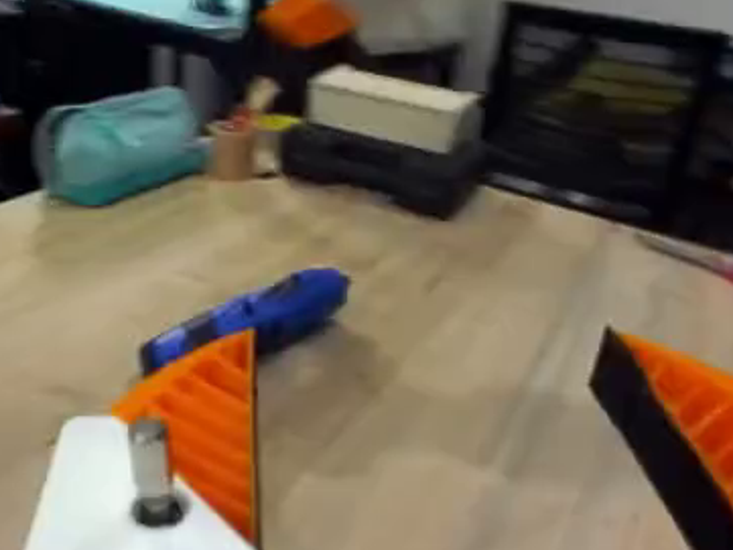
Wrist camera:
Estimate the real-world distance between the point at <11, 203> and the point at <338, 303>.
0.370 m
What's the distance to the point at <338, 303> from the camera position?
Looks like 0.603 m.
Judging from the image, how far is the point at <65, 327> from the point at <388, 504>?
Roughly 0.277 m in a straight line.
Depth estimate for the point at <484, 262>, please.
0.797 m or so.
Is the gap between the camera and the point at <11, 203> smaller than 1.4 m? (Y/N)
Y
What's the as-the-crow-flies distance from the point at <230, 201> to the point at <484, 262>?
The distance is about 0.283 m.
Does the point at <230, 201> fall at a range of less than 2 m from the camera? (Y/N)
Y
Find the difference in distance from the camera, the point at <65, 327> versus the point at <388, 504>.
My estimate is 0.096 m.
